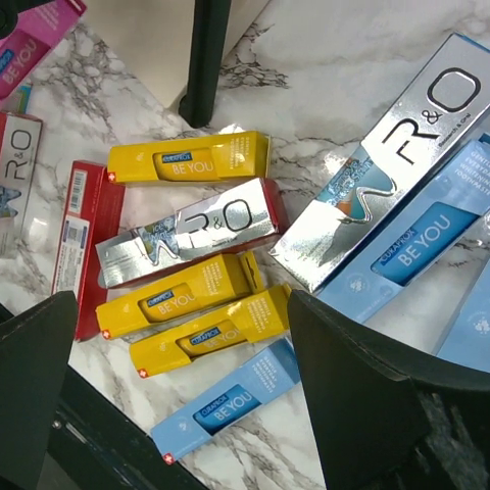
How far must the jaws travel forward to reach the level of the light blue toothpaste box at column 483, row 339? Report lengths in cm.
3.3 centimeters ahead.
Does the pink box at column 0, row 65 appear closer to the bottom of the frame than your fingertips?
No.
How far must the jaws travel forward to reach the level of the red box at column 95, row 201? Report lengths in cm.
21.6 centimeters ahead.
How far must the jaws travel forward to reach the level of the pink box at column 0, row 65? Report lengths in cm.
24.4 centimeters ahead.
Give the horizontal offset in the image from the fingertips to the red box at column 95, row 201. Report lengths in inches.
Close to 3.7 inches left.
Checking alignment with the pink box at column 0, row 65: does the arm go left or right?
Pretty sure it's left.
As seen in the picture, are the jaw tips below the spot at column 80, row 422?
No.
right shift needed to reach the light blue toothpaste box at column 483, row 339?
yes
